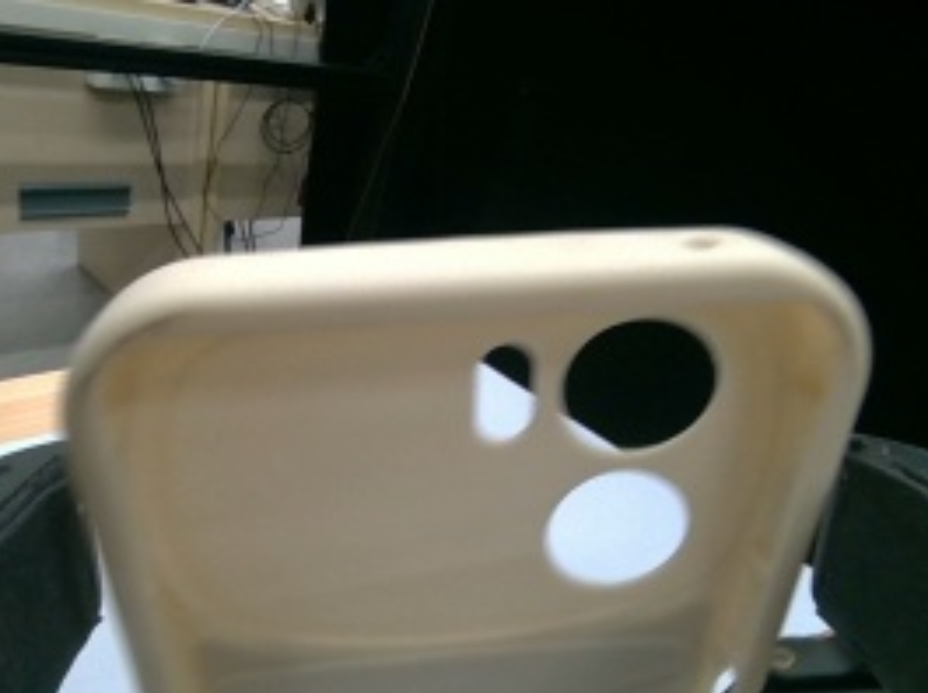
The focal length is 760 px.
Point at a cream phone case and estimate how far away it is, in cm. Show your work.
Pixel: (421, 579)
Edges: (104, 550), (814, 526)
Span in the image = √((814 − 104)² + (550 − 526)²) = 710 px
Actual span ≈ 7.5 cm
Distance from the camera = focal length × actual span / span in the image = 760 × 7.5 / 710 = 8.0 cm
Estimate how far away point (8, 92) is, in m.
1.27
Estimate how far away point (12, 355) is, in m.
1.67
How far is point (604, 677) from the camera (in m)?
0.09
